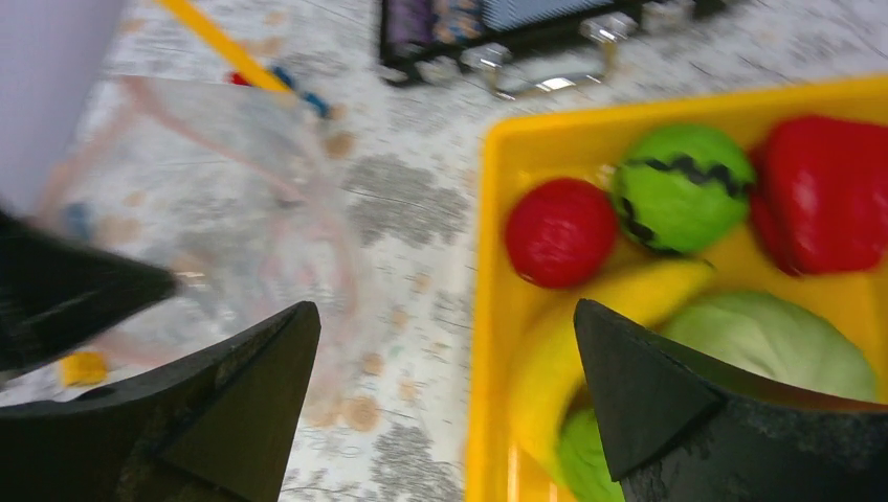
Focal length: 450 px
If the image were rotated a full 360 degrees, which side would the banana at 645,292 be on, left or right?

right

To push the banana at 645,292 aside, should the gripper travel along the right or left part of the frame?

right

